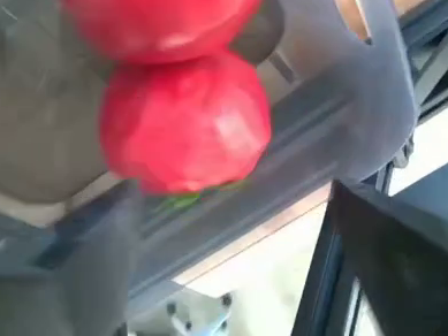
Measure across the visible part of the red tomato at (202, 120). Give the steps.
True span ≈ 5.6 cm
Edges: (100, 138), (268, 110)
Span in the image = √((268 - 100)² + (138 - 110)²) = 170 px
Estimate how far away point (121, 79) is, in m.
0.120
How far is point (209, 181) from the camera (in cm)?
12.2
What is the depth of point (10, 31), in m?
0.150
